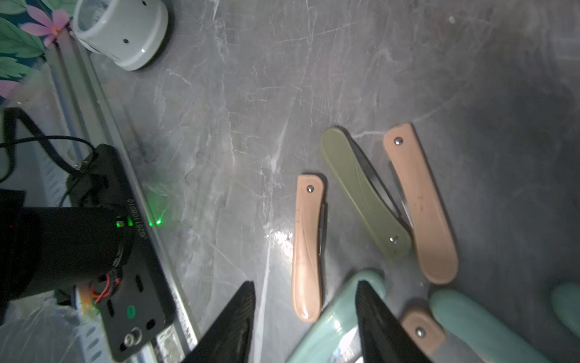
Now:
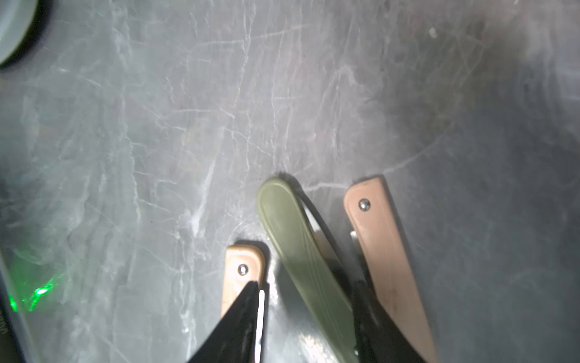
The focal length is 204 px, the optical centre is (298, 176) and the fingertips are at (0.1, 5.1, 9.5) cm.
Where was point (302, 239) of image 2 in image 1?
[353, 166]
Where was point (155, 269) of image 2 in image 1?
[245, 196]
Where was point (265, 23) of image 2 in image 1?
[324, 24]
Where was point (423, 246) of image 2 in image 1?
[443, 172]
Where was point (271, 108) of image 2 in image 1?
[328, 82]
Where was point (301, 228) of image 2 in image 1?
[352, 159]
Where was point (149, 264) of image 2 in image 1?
[241, 192]
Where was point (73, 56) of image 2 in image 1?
[188, 57]
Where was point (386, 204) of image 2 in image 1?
[415, 141]
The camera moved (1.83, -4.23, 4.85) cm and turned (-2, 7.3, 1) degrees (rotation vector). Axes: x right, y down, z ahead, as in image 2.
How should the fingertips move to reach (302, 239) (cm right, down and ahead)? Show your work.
In image 1: (353, 166)
Lens distortion: small
Without the rotation = (353, 166) rotated by (2, -7.3, -1) degrees = (326, 158)
Parallax in y = 158 - 239 = -81 px
Pixels from centre = 158 - 176 = -18 px
Depth = (focal length * move down - pixels from centre * move ahead) / parallax = (204 * (-4.23) - (-18) * 4.85) / (-81) = (-862.92 - (-87.3)) / (-81) = -775.62 / (-81) = 9.6 cm
Right of the camera ~ 0.2 cm
Down from the camera ~ 2.7 cm
From the fingertips = (right, down, depth) - fingertips = (0.2, 2.7, 9.6) - (0.1, 5.1, 9.5) = (0.1, -2.4, 0.1) cm
Between the fingers? no
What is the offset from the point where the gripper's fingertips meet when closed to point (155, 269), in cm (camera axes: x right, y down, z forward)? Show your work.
In image 1: (245, 196)
Lens distortion: small
Without the rotation = (245, 196) rotated by (2, -7.3, -1) degrees = (217, 191)
Parallax in y = 191 - 269 = -78 px
Pixels from centre = 191 - 176 = 15 px
Depth = (focal length * move down - pixels from centre * move ahead) / parallax = (204 * (-4.23) - 15 * 4.85) / (-78) = (-862.92 - 72.75) / (-78) = -935.67 / (-78) = 12.0 cm
Right of the camera ~ -8.5 cm
Down from the camera ~ 5.1 cm
From the fingertips = (right, down, depth) - fingertips = (-8.5, 5.1, 12.0) - (0.1, 5.1, 9.5) = (-8.6, 0.0, 2.5) cm
Between the fingers? no
